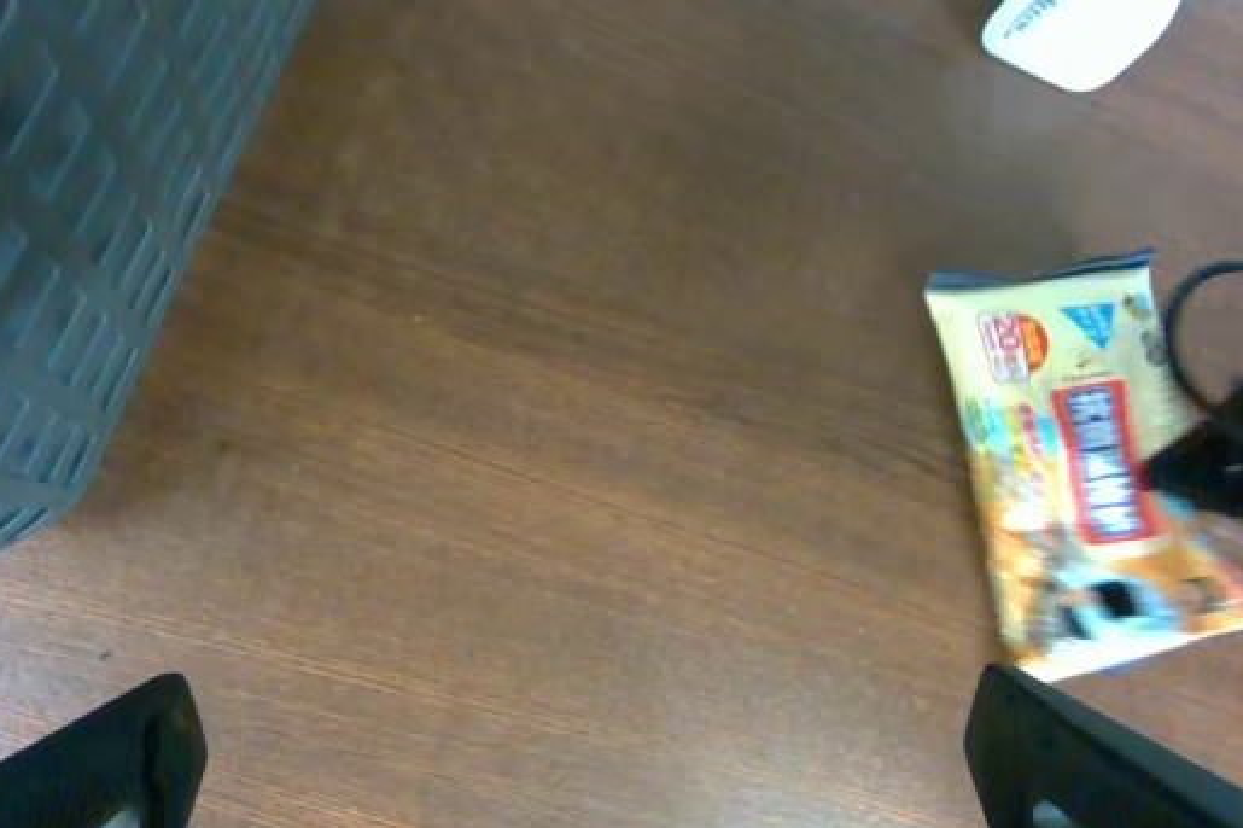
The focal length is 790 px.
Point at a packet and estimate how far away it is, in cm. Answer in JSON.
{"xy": [1116, 587], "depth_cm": 39.9}
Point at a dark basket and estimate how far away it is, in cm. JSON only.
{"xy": [34, 121], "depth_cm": 18.6}
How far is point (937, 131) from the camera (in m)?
0.47
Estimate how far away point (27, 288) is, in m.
0.21
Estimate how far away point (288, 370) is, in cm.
36.4
